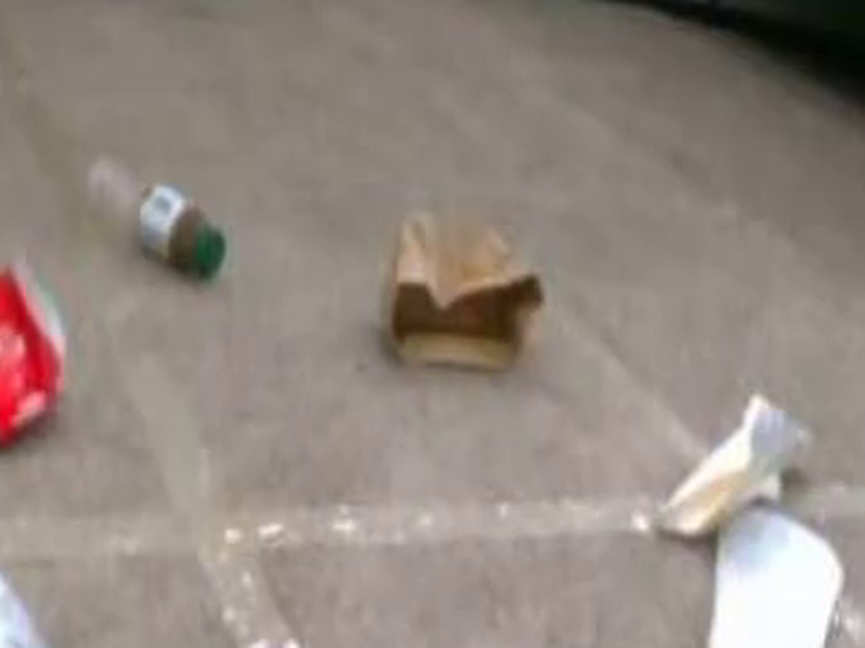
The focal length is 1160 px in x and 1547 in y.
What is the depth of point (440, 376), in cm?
118.0
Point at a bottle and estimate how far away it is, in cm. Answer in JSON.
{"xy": [174, 231], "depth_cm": 118.9}
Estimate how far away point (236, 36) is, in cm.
200.9
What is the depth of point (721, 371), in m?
1.381
